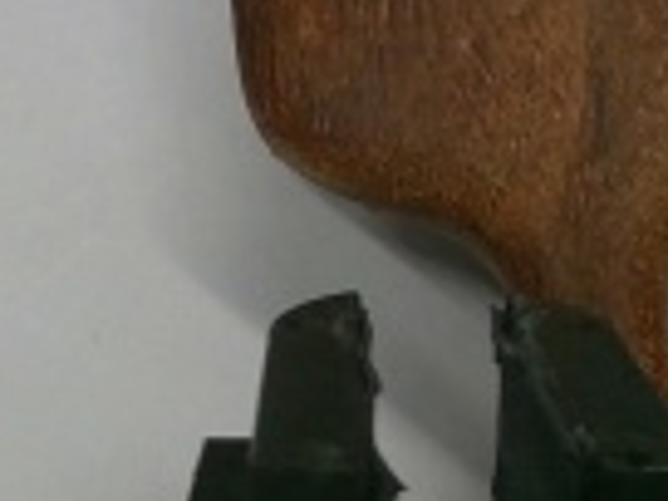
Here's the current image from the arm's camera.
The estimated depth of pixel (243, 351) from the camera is 6.1 inches.
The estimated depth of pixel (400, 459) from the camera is 5.6 inches.
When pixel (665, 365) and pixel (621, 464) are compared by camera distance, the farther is pixel (665, 365).
